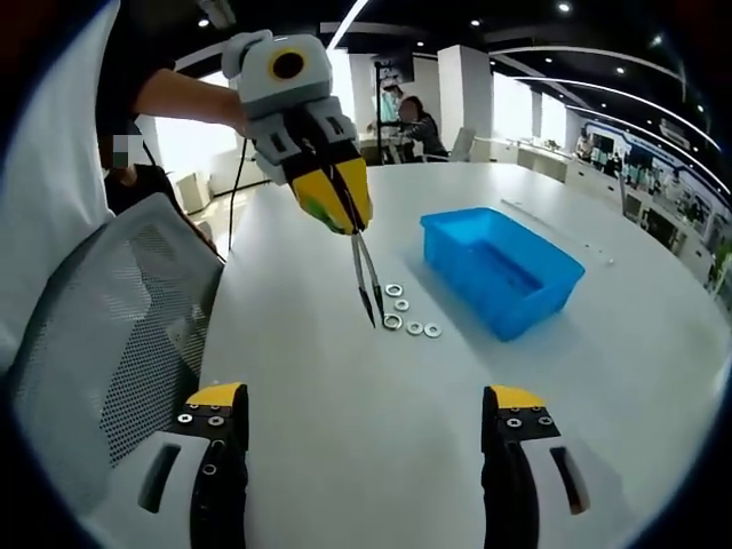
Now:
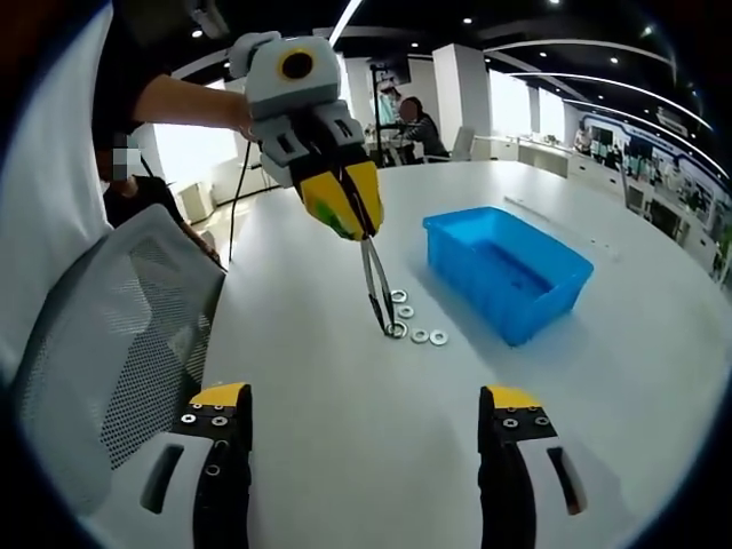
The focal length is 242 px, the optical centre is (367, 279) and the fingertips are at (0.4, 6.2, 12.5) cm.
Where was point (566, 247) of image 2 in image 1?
[559, 250]
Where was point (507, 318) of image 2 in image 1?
[500, 315]
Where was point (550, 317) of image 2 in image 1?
[542, 315]
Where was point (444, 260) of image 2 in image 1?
[440, 257]
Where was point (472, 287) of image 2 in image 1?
[467, 284]
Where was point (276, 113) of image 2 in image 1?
[268, 112]
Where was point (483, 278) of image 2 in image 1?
[478, 276]
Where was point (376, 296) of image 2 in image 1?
[365, 289]
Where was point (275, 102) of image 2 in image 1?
[266, 101]
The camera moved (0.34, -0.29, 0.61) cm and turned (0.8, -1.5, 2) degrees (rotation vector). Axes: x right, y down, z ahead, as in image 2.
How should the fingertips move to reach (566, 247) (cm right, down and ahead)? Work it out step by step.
Match in image 1: (559, 250)
Lens distortion: too large to triangulate
Depth ~ 18.8 cm
Right of the camera ~ 20.8 cm
Down from the camera ~ -3.4 cm
From the fingertips = (right, down, depth) - fingertips = (20.8, -3.4, 18.8) - (0.4, 6.2, 12.5) = (20.4, -9.6, 6.3) cm
Is that point where the fingertips would close? no
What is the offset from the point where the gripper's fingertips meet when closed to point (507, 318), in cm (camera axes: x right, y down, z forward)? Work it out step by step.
Match in image 1: (500, 315)
Lens distortion: too large to triangulate
Depth ~ 16.9 cm
Right of the camera ~ 11.2 cm
Down from the camera ~ 3.1 cm
From the fingertips = (right, down, depth) - fingertips = (11.2, 3.1, 16.9) - (0.4, 6.2, 12.5) = (10.8, -3.1, 4.4) cm
Is that point where the fingertips would close? no
